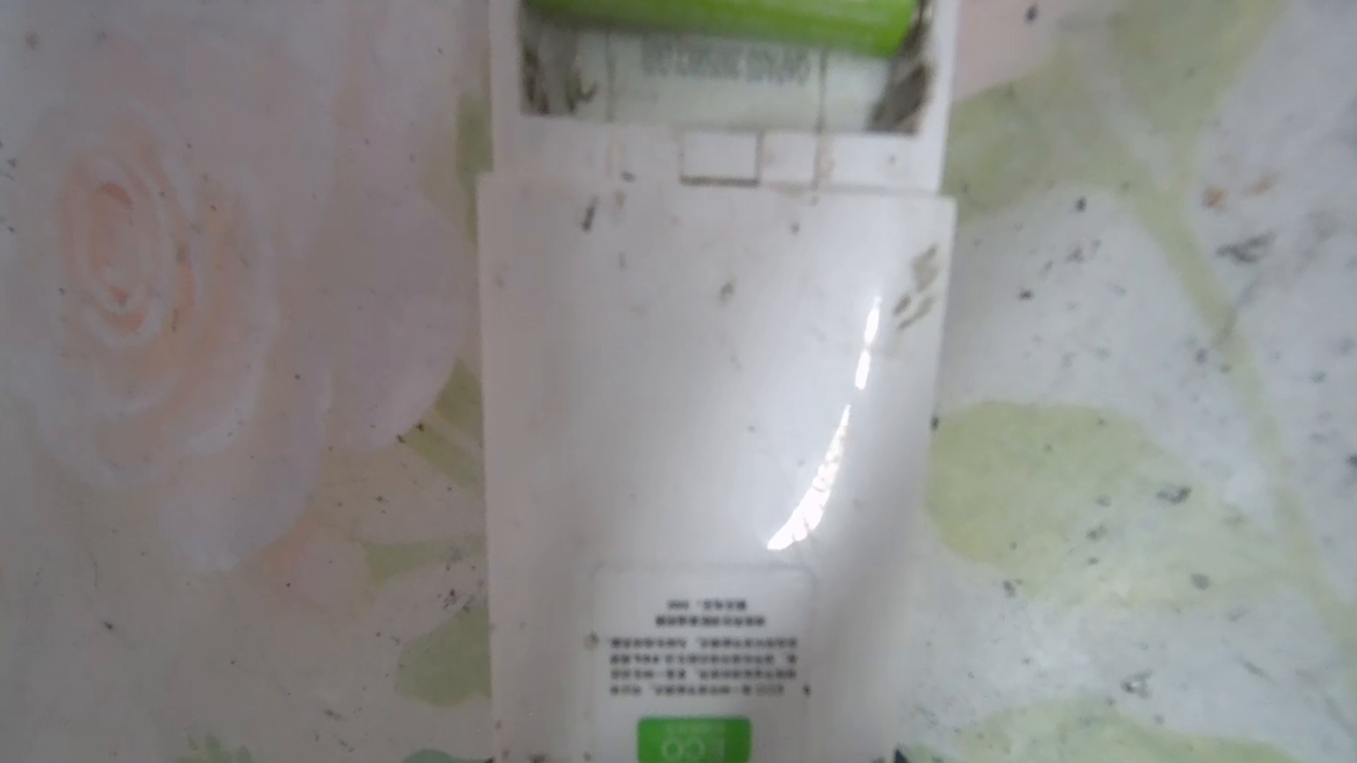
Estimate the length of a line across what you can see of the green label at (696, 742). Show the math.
True span ~ 1.5 cm
Opposite edges: (637, 742), (751, 742)
Span in the image = 751 - 637 = 114 px
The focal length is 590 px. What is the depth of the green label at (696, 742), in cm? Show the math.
Distance = focal length * true span / span in the image = 590 * 1.5 / 114 = 7.8 cm
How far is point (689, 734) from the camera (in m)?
0.078
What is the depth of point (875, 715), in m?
0.079
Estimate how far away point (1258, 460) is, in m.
0.077
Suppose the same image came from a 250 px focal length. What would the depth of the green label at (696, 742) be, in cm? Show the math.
Distance = focal length * true span / span in the image = 250 * 1.5 / 114 = 3.3 cm
